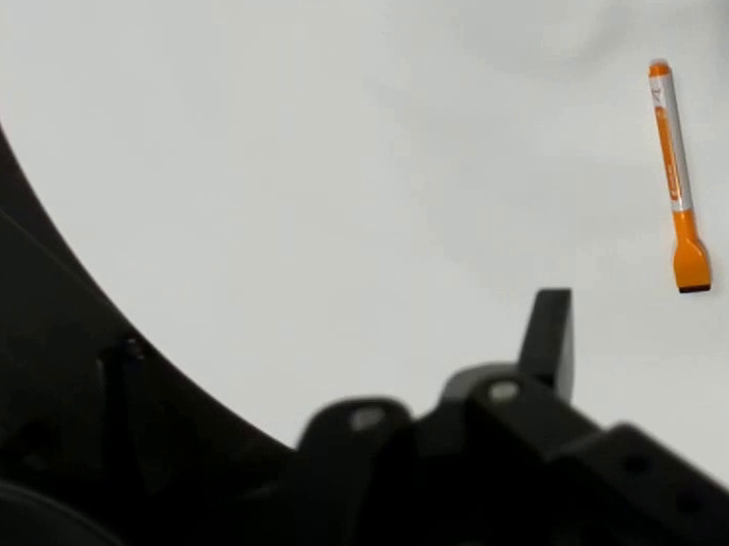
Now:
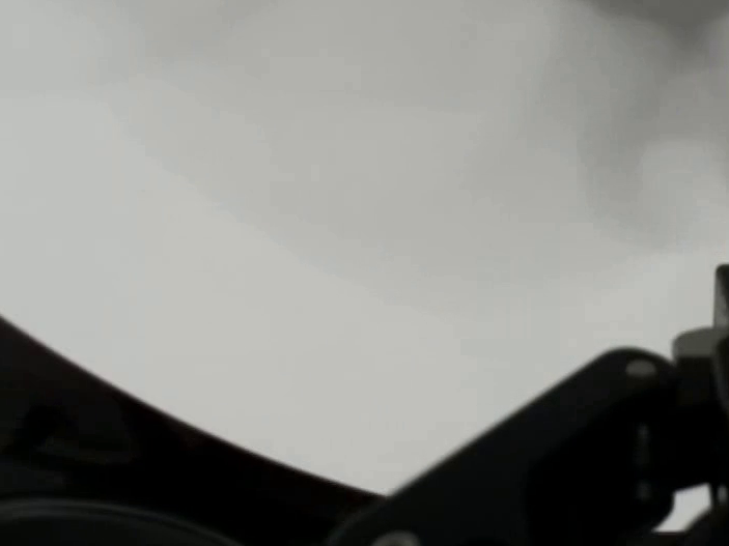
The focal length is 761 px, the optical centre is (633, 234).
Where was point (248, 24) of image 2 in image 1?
[241, 64]
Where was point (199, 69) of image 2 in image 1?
[209, 85]
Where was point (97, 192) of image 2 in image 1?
[131, 148]
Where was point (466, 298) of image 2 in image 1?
[333, 267]
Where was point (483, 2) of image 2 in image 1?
[369, 75]
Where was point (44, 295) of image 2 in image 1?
[77, 211]
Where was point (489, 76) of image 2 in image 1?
[367, 119]
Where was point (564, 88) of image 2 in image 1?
[408, 134]
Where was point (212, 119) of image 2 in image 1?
[208, 116]
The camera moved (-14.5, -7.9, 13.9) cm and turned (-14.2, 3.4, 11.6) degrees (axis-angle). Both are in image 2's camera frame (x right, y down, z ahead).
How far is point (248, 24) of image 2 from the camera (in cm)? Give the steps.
Same point in image 1: (241, 64)
Lens distortion: small
With the camera's turn undone = (241, 64) rotated by (14.2, -3.4, -11.6) degrees = (97, -58)
Shift in x = 97 - 248 = -151 px
Pixels from centre = 97 - 633 = -536 px
Depth = (focal length × move right - pixels from centre × move ahead) / shift = (761 × (-14.5) - (-536) × 13.9) / (-151) = (-11034.5 - (-7450.4)) / (-151) = -3584.1 / (-151) = 23.7 cm
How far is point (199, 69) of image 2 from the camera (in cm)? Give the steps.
Same point in image 1: (209, 85)
Lens distortion: small
With the camera's turn undone = (209, 85) rotated by (14.2, -3.4, -11.6) degrees = (70, -27)
Shift in x = 70 - 199 = -129 px
Pixels from centre = 70 - 633 = -563 px
Depth = (focal length × move right - pixels from centre × move ahead) / shift = (761 × (-14.5) - (-563) × 13.9) / (-129) = (-11034.5 - (-7825.7)) / (-129) = -3208.8 / (-129) = 24.9 cm
